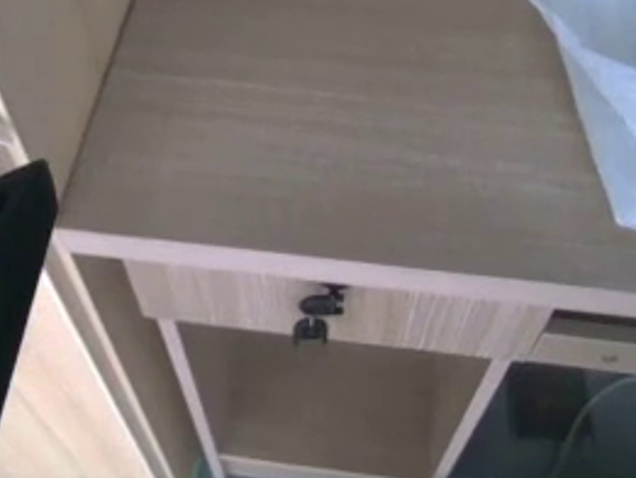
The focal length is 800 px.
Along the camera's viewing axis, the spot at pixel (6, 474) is 957 mm out.
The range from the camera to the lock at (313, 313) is 521 mm.
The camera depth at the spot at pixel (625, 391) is 1201 mm.
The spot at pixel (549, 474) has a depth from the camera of 1125 mm.
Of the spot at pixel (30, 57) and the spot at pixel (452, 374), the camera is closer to the spot at pixel (30, 57).
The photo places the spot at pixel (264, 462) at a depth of 1008 mm.
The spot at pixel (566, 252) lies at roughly 488 mm from the camera.
